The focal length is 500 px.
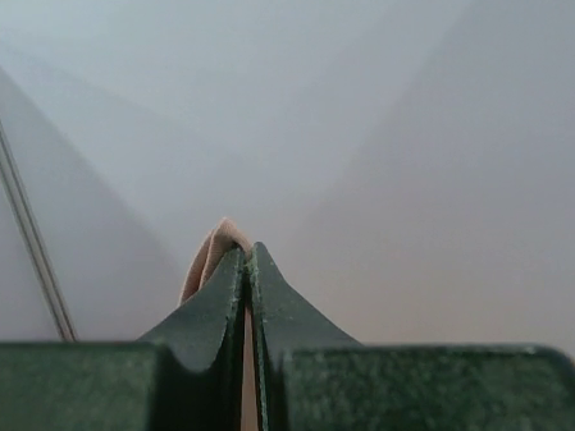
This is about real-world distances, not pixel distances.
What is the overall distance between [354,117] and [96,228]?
634mm

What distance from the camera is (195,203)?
102.3 centimetres

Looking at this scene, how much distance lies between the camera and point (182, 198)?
1.025 metres

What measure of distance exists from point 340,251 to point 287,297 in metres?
0.885

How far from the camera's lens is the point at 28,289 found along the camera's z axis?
1.142 m

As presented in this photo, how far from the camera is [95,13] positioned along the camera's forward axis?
92.4cm

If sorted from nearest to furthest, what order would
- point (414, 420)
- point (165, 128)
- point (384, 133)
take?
point (414, 420) → point (384, 133) → point (165, 128)

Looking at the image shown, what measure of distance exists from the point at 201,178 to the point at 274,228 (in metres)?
0.179

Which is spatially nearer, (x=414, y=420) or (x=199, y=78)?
(x=414, y=420)

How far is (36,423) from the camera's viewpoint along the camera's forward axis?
1.18 inches

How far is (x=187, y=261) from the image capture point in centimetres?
107.9

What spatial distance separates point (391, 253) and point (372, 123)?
251mm

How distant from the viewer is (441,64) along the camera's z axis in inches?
32.00

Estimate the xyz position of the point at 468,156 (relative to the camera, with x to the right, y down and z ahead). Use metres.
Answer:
(0.304, -0.101, 0.857)

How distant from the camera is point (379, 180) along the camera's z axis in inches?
35.77

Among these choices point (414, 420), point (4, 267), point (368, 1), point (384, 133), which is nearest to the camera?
point (414, 420)

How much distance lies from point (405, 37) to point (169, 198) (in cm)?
55.7

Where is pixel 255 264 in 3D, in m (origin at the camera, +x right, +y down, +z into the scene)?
(-0.008, 0.012, 0.124)

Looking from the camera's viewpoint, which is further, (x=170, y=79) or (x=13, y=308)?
(x=13, y=308)

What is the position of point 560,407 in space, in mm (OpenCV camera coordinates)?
(17, 12, 33)

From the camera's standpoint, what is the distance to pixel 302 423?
32 mm

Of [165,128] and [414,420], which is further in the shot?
[165,128]

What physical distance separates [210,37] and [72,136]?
0.391 meters
